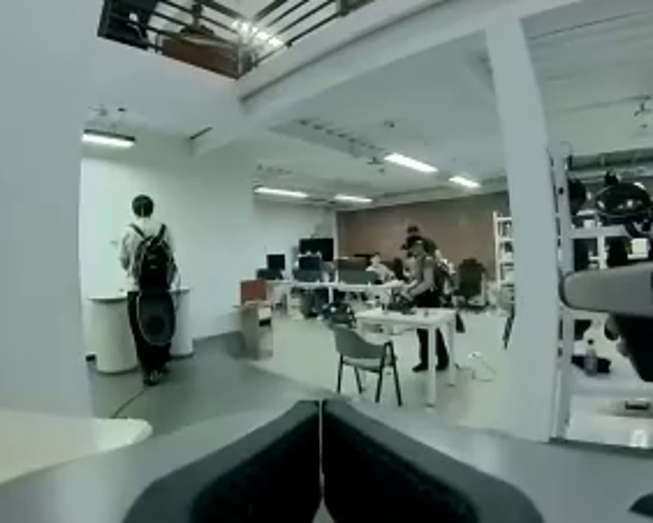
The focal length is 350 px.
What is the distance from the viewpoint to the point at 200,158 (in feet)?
13.70

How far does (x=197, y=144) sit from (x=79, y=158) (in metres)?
3.38

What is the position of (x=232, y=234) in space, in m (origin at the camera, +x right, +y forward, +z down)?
(-1.264, 4.590, -0.354)

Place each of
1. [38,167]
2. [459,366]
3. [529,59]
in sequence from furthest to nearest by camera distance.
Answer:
[459,366]
[529,59]
[38,167]

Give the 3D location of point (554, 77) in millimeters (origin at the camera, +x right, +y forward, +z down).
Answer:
(2008, 2508, -1575)

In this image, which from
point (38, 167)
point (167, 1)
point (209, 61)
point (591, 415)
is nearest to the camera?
point (38, 167)

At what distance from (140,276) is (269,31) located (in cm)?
287.8

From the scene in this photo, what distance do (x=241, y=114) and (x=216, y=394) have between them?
2545mm

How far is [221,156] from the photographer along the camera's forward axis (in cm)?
442.4

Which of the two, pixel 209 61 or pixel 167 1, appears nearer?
pixel 167 1

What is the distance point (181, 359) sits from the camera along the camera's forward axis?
3.54 meters

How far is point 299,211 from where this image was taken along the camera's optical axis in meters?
5.97

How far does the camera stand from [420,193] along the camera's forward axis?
5.85 metres

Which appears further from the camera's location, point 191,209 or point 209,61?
point 191,209

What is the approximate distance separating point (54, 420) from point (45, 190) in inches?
24.26

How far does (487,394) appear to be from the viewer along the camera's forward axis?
9.820 feet

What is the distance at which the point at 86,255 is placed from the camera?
3146 mm

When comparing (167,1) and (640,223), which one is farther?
(167,1)

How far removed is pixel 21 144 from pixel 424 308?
341.5cm

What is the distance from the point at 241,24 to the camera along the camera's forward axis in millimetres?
3255

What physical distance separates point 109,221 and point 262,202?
2559mm

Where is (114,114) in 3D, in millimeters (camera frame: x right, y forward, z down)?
(-2070, 2907, -1420)

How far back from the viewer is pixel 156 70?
243.4 centimetres
